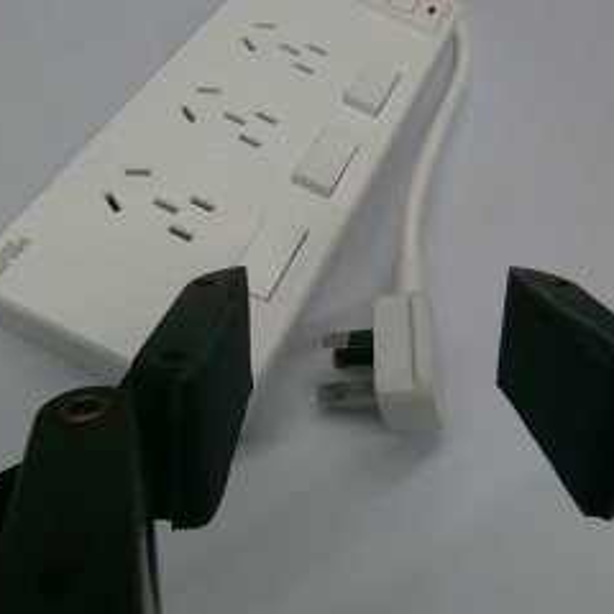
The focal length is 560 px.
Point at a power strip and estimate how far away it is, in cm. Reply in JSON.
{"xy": [221, 177], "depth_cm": 18.1}
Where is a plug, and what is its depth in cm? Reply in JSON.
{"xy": [395, 349], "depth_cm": 15.3}
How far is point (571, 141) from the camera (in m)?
0.25
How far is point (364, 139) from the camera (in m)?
0.20
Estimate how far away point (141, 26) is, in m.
0.24
